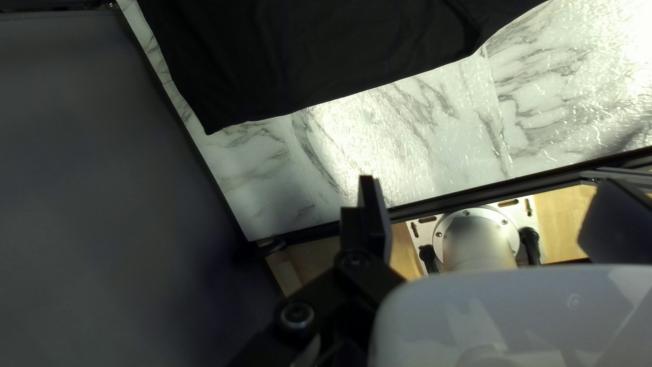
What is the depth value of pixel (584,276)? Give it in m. About 0.075m.
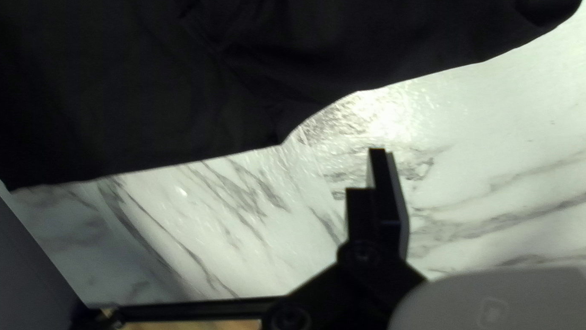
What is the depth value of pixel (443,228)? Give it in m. About 0.395m.
